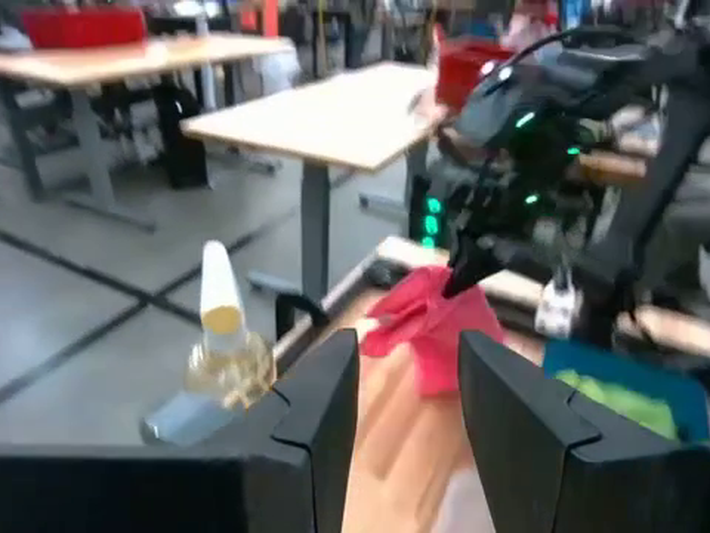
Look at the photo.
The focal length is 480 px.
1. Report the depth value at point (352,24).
511.2 centimetres
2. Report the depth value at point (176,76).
341.7 centimetres
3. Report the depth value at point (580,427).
6.3 centimetres
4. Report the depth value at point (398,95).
232.9 centimetres
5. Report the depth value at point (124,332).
206.1 centimetres
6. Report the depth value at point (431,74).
293.1 centimetres
